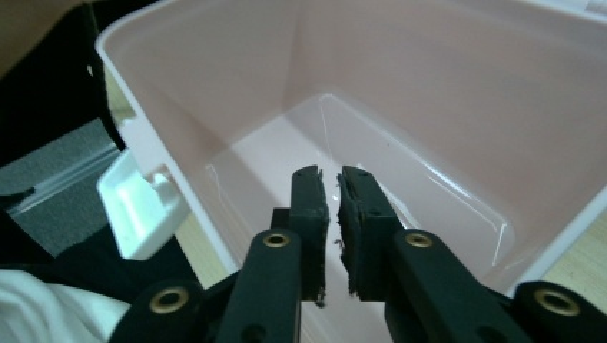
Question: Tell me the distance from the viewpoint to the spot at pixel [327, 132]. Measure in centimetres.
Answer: Somewhere near 27.3 centimetres.

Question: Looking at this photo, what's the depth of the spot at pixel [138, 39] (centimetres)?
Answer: It's roughly 18.2 centimetres from the lens.

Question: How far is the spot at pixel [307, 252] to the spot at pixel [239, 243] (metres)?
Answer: Roughly 0.151 metres in a straight line.

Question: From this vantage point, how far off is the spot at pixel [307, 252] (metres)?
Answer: The depth is 0.082 metres.

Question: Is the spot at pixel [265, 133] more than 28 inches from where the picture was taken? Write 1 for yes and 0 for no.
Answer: 0

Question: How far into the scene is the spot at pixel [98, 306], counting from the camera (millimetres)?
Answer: That's 249 millimetres.

